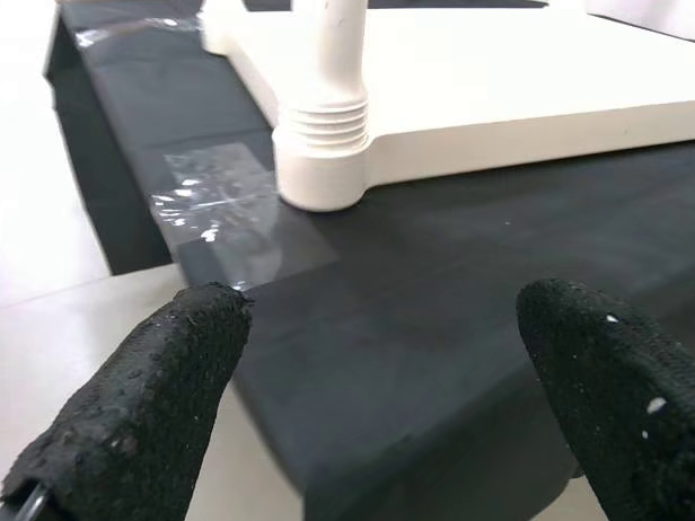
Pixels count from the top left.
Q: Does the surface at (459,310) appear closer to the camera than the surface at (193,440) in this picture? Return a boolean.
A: false
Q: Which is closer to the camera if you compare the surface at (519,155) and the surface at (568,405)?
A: the surface at (568,405)
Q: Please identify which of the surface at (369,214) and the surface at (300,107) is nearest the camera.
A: the surface at (300,107)
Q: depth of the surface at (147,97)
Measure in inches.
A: 15.6 in
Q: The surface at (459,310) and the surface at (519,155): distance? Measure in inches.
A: 6.3 in
